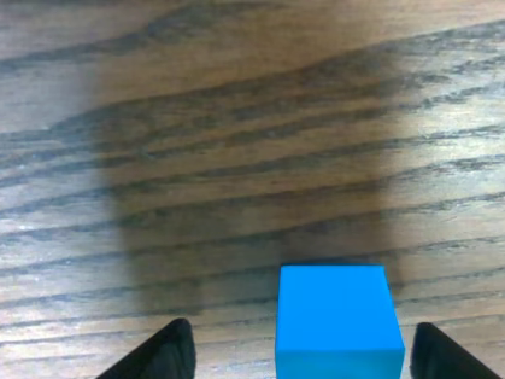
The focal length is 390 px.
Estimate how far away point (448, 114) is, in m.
0.078
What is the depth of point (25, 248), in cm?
9.4
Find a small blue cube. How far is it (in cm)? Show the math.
Position in the image: (339, 333)
Edges: (276, 343), (403, 343)
Span in the image = 403 − 276 = 127 px
True span ≈ 2.4 cm
Distance = focal length × true span / span in the image = 390 × 2.4 / 127 = 7.4 cm
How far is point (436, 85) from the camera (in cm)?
7.5
